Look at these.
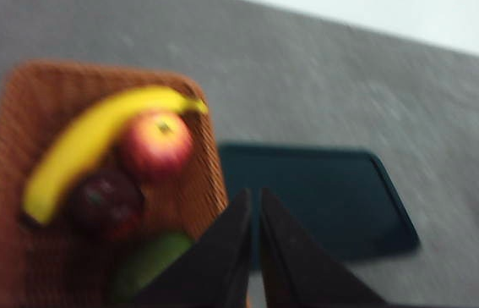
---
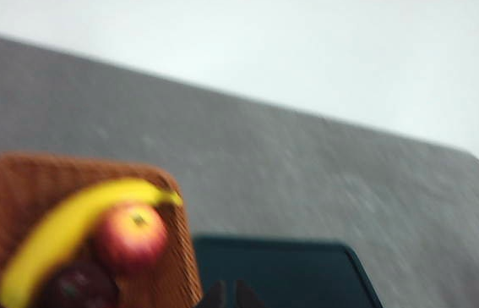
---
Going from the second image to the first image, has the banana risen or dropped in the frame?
risen
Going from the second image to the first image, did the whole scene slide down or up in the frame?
up
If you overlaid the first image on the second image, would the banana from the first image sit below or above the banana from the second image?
above
